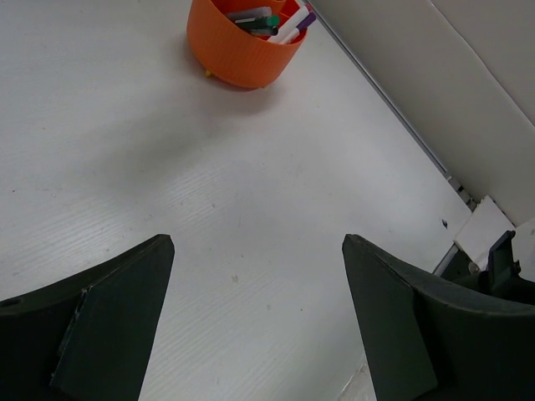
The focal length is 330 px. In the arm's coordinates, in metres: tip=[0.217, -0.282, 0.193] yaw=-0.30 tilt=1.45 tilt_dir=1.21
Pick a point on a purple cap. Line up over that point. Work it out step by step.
Purple cap: at (311, 17)
Going straight down, the gripper lands at: (174, 320)
Offset right in the image: about 0.095 m
Offset up in the image: about 0.362 m
Image right, in the arm's axes = (cos(yaw), sin(yaw)) = (cos(-0.30), sin(-0.30)) = (0.955, -0.296)
Image up, in the arm's axes = (-sin(yaw), cos(yaw)) = (0.296, 0.955)
Move = offset right * image right + offset up * image up = 0.095 * (0.955, -0.296) + 0.362 * (0.296, 0.955) = (0.198, 0.318) m
Target = tip + move = (0.217, -0.282) + (0.198, 0.318) = (0.415, 0.036) m
Distance to move = sqrt(0.198^2 + 0.318^2) = 0.375 m
Lined up before the move (within 0.02 m)? 0.375 >= 0.02, so no
